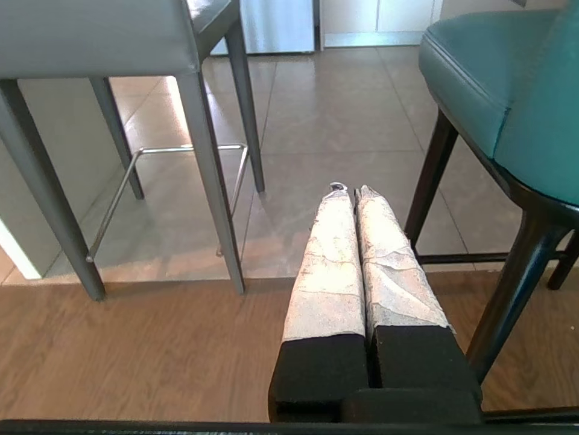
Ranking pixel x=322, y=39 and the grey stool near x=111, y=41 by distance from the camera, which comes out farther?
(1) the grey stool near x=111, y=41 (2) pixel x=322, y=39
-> 2
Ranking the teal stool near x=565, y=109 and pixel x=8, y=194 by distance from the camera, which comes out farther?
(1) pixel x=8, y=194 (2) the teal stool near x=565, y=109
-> 1
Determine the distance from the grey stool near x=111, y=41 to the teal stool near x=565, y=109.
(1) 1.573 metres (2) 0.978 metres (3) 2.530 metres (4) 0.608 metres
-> 4
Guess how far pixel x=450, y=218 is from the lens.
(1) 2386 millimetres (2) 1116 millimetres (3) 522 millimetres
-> 2
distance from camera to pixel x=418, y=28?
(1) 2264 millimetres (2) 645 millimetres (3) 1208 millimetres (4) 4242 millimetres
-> 1
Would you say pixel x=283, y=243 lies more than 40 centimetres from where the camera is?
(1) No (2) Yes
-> 2
